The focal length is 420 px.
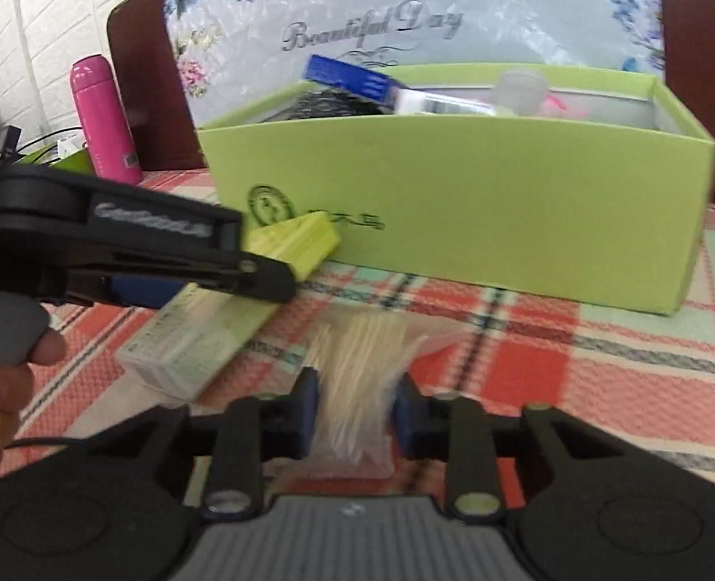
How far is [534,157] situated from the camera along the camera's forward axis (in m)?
0.16

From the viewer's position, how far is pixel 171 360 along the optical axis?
0.15 meters

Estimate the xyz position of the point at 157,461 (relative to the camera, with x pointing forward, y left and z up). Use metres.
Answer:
(0.065, 0.035, -0.031)

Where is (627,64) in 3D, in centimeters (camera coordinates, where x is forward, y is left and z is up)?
(23.2, -19.9, 16.3)

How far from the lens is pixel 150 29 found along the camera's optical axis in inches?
16.26

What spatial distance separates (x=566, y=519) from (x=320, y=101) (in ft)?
0.81

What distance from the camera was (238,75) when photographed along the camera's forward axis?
39.4 centimetres

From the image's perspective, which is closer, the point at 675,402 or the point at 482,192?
the point at 675,402

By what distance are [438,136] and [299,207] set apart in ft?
0.32

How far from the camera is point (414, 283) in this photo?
22.6 centimetres

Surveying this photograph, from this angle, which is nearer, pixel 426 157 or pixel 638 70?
pixel 426 157

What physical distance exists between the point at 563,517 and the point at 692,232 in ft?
0.50

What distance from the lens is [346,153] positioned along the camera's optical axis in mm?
202

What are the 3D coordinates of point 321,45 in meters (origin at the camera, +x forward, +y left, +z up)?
(0.338, 0.032, 0.221)

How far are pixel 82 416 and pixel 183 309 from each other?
86 mm

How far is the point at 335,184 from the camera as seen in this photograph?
21.7cm

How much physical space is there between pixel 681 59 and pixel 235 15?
1.328ft

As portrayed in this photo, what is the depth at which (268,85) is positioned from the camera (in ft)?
1.27

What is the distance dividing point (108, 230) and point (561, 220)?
0.17 metres

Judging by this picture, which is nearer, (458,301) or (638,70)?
(458,301)

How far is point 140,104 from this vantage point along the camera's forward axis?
0.50m

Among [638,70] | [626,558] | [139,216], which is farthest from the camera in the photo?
[638,70]

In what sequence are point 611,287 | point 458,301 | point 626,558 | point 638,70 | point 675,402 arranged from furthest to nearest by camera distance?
point 638,70 → point 458,301 → point 611,287 → point 675,402 → point 626,558
